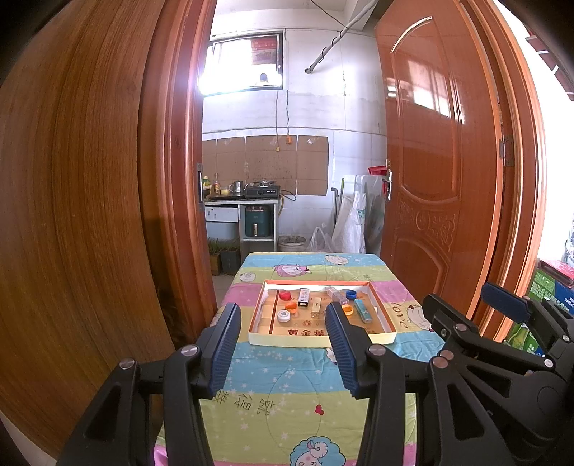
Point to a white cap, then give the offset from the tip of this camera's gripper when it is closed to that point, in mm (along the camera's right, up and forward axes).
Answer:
[283,315], offset (-2, -111, 347)

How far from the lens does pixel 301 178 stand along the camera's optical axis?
7.474 feet

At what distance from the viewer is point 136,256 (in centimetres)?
24.3

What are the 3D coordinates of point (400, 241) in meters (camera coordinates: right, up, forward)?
(0.624, 0.049, 1.078)

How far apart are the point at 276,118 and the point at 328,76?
32.80 inches

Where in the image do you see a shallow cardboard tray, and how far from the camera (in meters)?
(385,324), 0.439 meters

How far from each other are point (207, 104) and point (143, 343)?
2.655 m

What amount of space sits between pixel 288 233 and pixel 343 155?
1.064 metres

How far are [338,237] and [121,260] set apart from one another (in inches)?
68.84

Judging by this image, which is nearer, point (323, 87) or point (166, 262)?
point (166, 262)

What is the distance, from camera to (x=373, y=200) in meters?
1.853

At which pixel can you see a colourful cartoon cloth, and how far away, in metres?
(287, 376), 0.333 metres

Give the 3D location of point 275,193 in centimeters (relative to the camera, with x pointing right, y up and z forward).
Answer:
(-8.1, 48.9, 184.7)

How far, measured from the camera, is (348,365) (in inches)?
3.09

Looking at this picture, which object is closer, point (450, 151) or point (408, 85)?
point (450, 151)

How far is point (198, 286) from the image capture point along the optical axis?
0.435 meters

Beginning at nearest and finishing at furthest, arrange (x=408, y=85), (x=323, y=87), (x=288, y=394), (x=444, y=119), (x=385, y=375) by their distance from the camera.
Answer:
(x=385, y=375) < (x=288, y=394) < (x=444, y=119) < (x=408, y=85) < (x=323, y=87)

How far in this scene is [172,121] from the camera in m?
0.285

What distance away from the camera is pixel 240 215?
6.331 feet

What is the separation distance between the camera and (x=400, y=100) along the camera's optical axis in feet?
2.795
